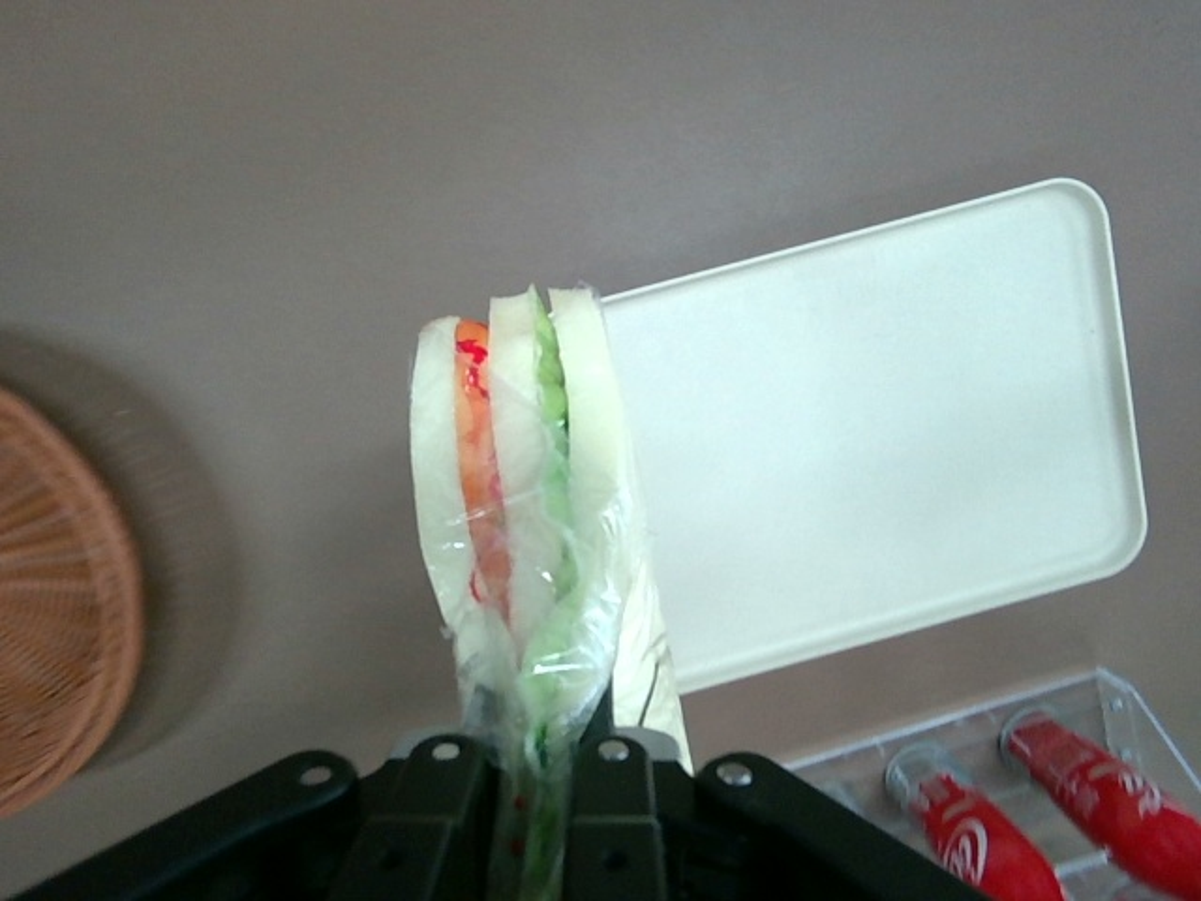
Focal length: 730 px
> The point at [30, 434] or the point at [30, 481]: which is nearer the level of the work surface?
point at [30, 481]
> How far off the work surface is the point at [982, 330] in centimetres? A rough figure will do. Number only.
0
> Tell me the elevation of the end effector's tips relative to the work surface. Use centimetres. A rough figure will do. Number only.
31
